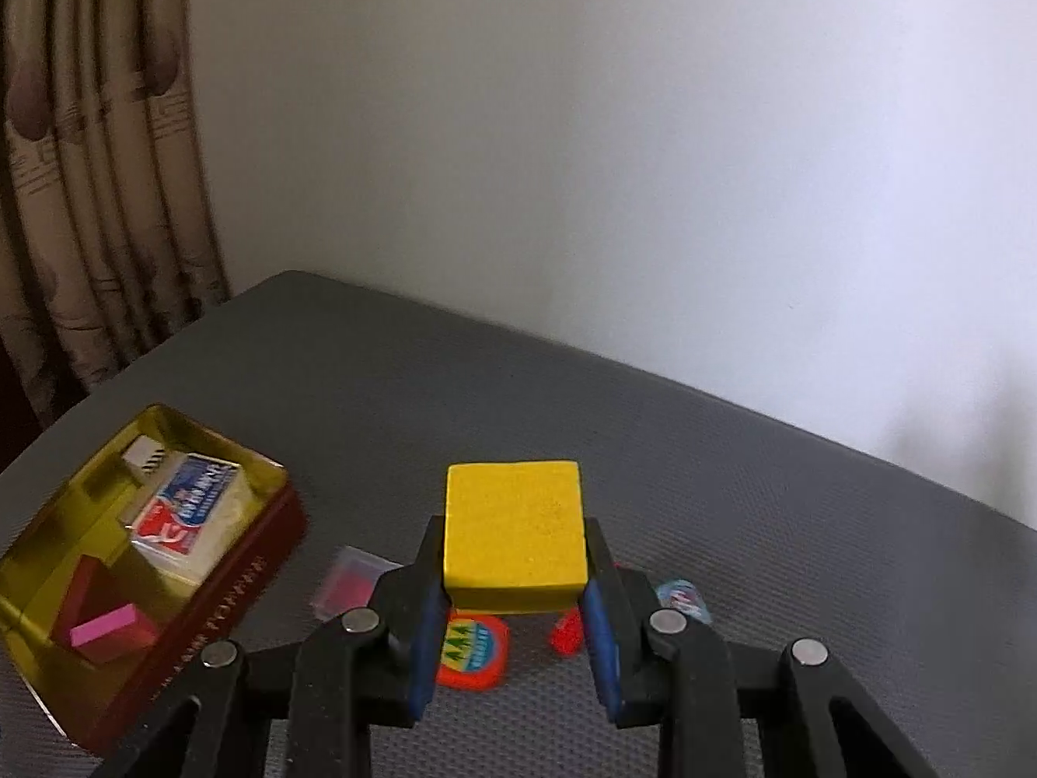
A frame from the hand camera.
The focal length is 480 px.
Question: What distance separates the yellow block at (x=514, y=533) from the camera? Use millimeters.
Answer: In this image, the depth of the yellow block at (x=514, y=533) is roughly 100 millimetres.

Question: What's the actual width across the yellow block at (x=514, y=533)? Use millimeters.
Answer: The width of the yellow block at (x=514, y=533) is 30 millimetres.

